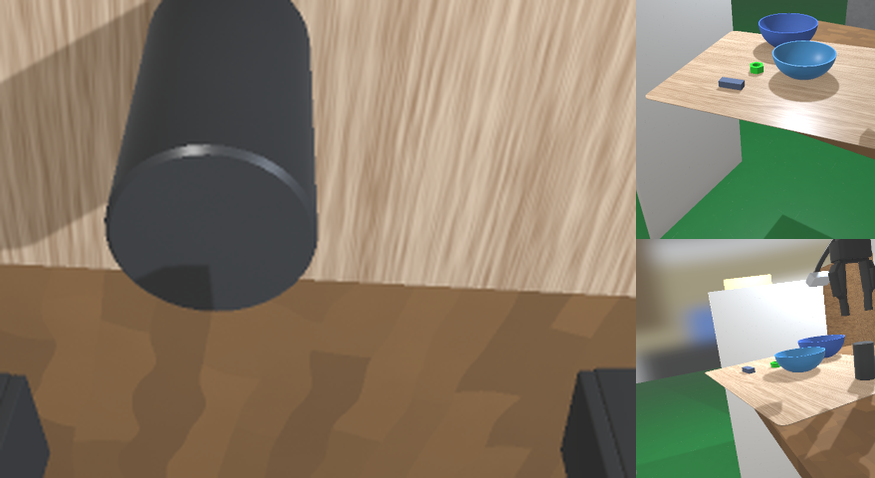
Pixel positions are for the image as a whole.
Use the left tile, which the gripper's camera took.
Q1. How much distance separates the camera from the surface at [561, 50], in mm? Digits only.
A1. 267

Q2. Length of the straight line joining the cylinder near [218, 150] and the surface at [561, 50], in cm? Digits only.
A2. 12.4

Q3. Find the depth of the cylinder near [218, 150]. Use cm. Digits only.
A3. 18.6

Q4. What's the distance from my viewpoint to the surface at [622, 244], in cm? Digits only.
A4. 31.2

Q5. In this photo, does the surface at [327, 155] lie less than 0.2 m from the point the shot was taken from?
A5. Nope.

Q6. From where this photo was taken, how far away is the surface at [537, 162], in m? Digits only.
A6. 0.290

